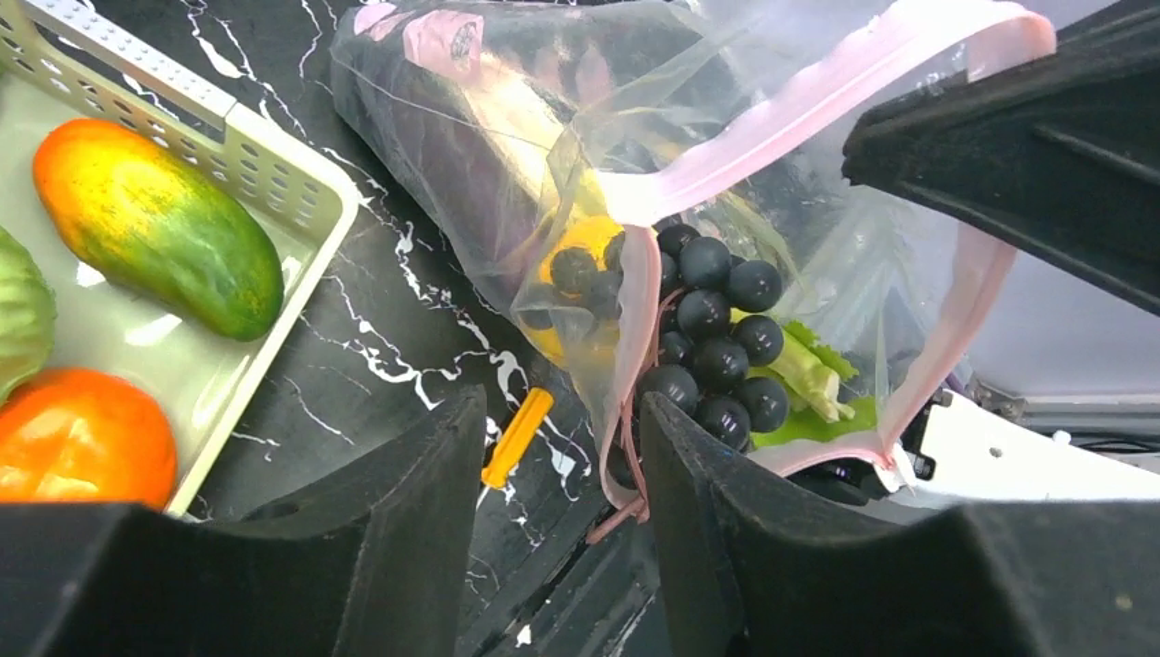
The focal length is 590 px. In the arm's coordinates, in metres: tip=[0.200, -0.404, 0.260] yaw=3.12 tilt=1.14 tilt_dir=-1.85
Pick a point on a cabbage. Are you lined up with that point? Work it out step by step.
Cabbage: at (34, 318)
Spot straight below the gripper: (379, 430)
Gap right in the picture ≈ -0.142 m
Gap up in the picture ≈ 0.035 m
Picture right, in the arm's axes = (cos(yaw), sin(yaw)) = (cos(3.12), sin(3.12)) = (-1.000, 0.022)
Picture up, in the arm's axes = (-sin(yaw), cos(yaw)) = (-0.022, -1.000)
Move = gap right * picture right + gap up * picture up = -0.142 * (-1.000, 0.022) + 0.035 * (-0.022, -1.000) = (0.141, -0.038) m
Target = tip + move = (0.200, -0.404) + (0.141, -0.038) = (0.341, -0.442) m
Length of the move = sqrt(0.141^2 + (-0.038)^2) = 0.146 m
Lined up (within 0.02 m)? 0.146 >= 0.02, so no
